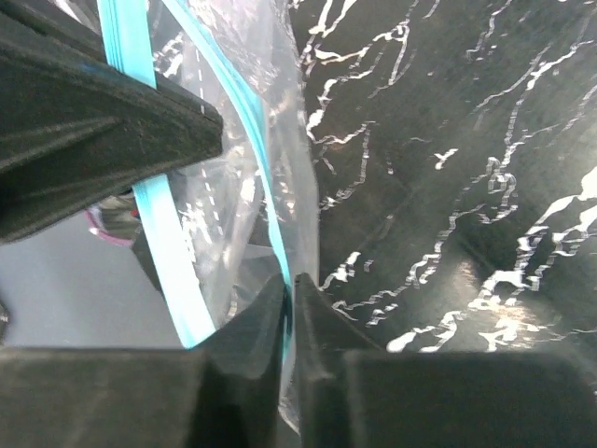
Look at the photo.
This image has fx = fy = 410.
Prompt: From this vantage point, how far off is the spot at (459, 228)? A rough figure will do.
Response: About 25 cm.

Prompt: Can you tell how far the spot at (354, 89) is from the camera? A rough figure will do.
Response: About 29 cm.

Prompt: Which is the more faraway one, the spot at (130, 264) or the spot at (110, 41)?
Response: The spot at (130, 264).

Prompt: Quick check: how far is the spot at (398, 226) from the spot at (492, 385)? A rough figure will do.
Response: About 25 cm.

